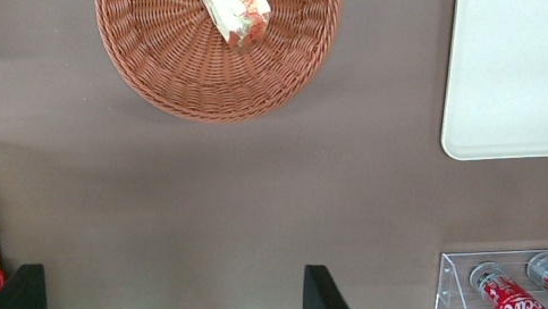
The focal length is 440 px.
1. If an object at the centre and the round reddish-brown basket @ 138,44 were listed from left to right, would the round reddish-brown basket @ 138,44 be listed before or after the centre object?
before
2. Should a planner that only sees the left half of the picture be able to grasp the round reddish-brown basket @ 138,44?
yes
